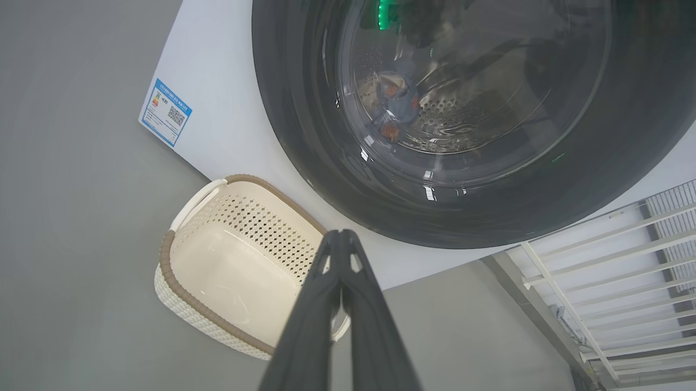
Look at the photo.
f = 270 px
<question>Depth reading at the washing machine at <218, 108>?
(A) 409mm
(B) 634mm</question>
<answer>(A) 409mm</answer>
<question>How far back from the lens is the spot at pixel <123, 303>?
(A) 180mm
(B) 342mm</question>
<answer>(B) 342mm</answer>
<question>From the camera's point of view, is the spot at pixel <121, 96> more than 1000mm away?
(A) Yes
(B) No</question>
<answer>(B) No</answer>
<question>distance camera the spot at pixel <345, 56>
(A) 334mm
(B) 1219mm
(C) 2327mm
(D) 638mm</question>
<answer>(A) 334mm</answer>
